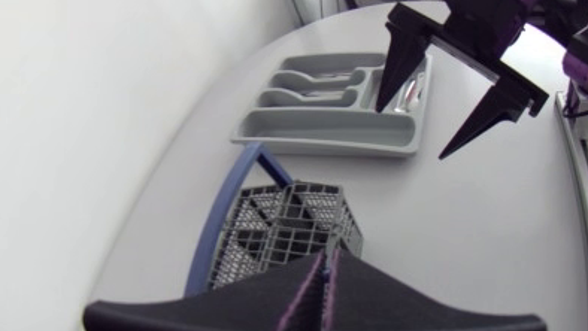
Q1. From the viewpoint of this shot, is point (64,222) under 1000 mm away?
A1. yes

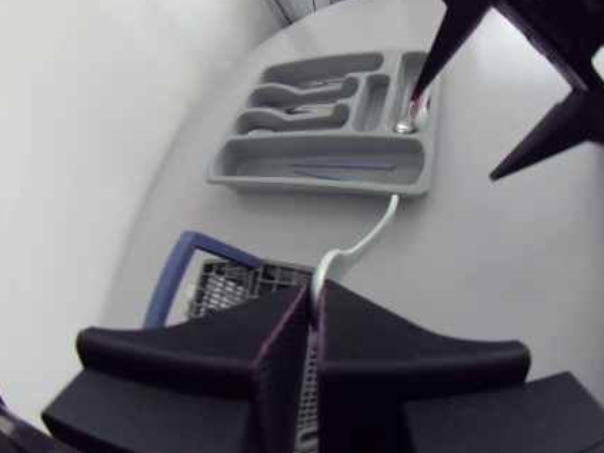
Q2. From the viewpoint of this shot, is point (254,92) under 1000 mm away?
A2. yes

